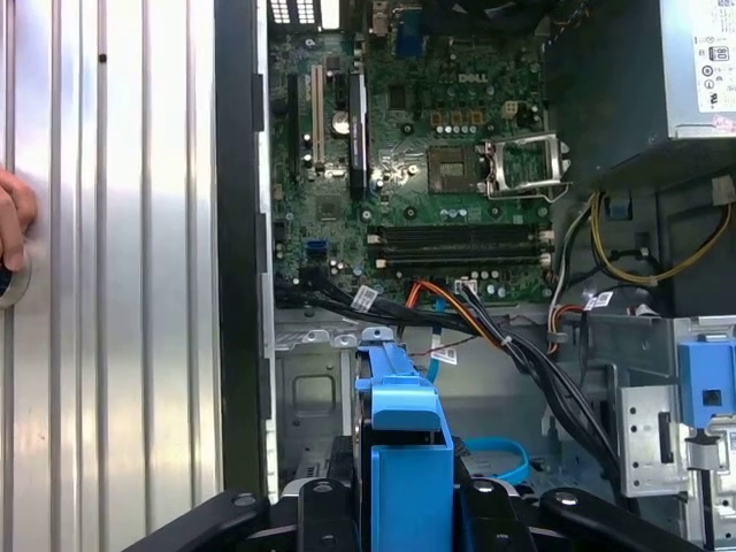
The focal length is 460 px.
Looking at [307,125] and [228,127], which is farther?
[307,125]

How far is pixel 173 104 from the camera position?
1.352ft

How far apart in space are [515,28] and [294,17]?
0.181m

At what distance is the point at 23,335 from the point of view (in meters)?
0.393

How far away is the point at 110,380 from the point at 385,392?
14.23 inches

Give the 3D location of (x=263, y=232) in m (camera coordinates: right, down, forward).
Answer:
(-0.054, -0.026, 0.240)

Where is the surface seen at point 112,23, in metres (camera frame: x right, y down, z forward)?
(-0.234, -0.239, 0.414)

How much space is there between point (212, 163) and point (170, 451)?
0.844ft

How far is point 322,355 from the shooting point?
15.88 inches

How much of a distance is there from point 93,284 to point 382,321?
26.1 cm

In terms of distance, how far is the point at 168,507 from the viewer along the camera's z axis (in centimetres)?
39.2

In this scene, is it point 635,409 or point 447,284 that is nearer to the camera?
point 635,409

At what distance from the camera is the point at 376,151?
1.314 ft

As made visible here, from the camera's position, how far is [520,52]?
41.1 centimetres

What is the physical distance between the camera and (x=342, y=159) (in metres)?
0.397

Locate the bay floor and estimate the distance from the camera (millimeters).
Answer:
(312, 390), 402 millimeters

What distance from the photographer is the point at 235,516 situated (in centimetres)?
9.8

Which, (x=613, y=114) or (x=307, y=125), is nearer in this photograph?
(x=613, y=114)
